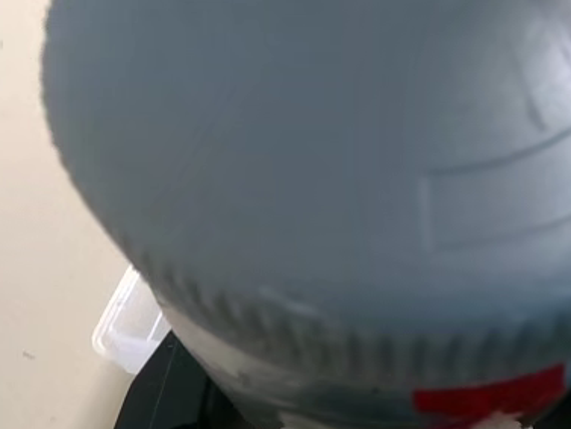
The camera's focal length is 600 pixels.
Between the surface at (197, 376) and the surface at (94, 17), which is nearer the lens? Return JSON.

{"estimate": "surface at (94, 17)"}

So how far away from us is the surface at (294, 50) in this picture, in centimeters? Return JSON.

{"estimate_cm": 5.3}

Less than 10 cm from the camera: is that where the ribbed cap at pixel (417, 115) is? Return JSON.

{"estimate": true}

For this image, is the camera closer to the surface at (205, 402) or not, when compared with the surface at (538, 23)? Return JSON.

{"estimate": false}

